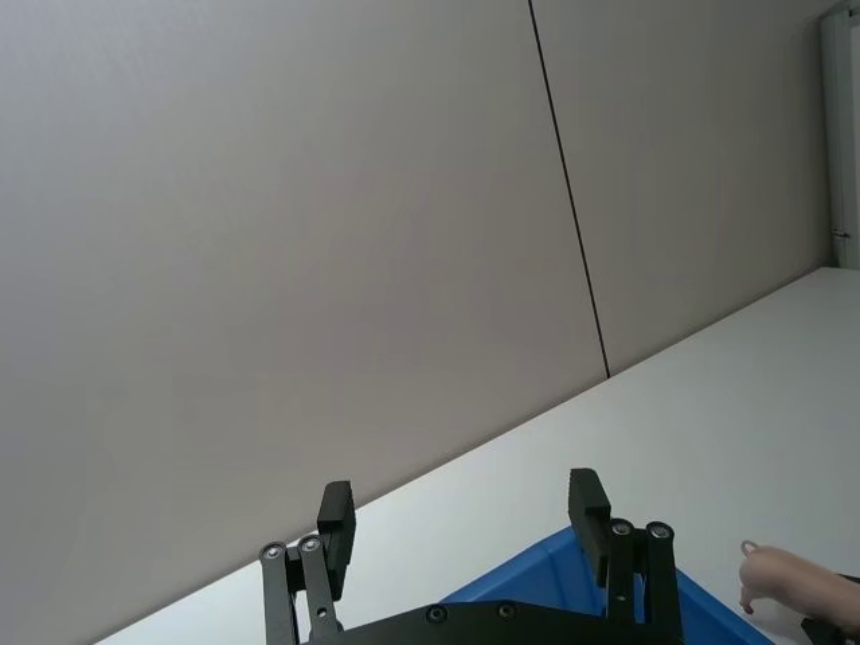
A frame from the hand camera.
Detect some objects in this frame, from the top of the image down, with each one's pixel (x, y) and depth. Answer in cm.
blue plastic bin: [554, 573], 35.0 cm
pink toy pig: [809, 589], 30.6 cm

